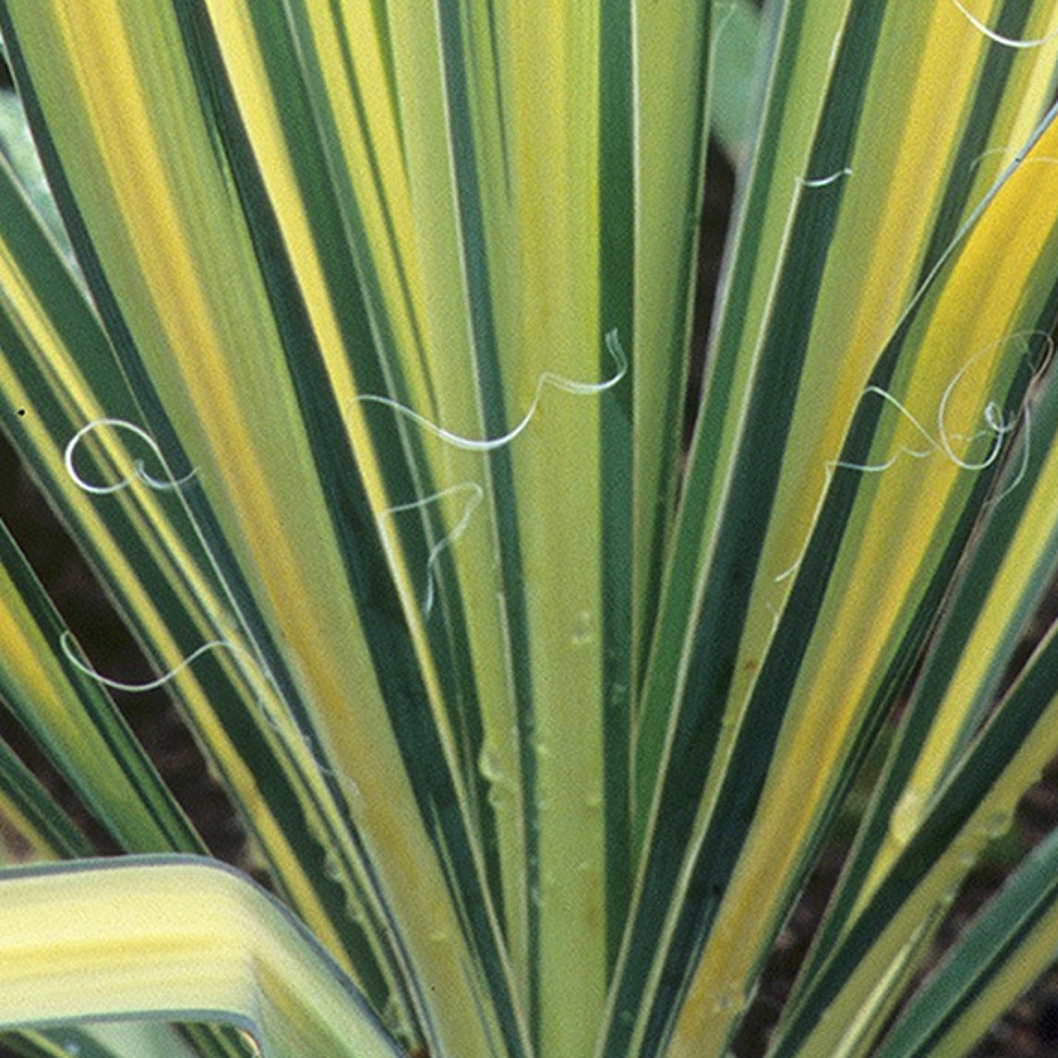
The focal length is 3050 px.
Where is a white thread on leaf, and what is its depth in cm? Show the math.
Location: (525, 416)
Endpoints: (357, 401), (628, 372)
Size in pixels = √((628 - 357)² + (401 - 372)²) = 273 px
Physical size ≈ 4.2 cm
Depth = focal length × physical size / size in pixels = 3050 × 4.2 / 273 = 46.9 cm
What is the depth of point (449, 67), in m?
0.451
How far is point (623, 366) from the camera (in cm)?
46.2
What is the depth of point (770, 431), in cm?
46.5
